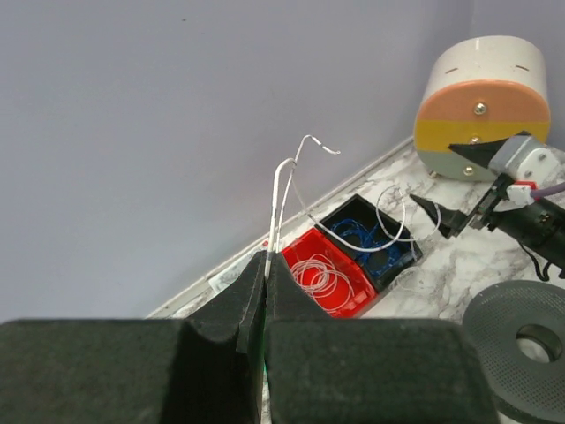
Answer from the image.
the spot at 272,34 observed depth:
57.8 centimetres.
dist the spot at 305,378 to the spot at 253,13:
61.5 centimetres.
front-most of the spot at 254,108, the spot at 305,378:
The spot at 305,378.
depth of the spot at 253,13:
54.3 centimetres.
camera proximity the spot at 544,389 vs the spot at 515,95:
The spot at 544,389.
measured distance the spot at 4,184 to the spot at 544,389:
80.1 centimetres.
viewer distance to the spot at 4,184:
49.5 centimetres.
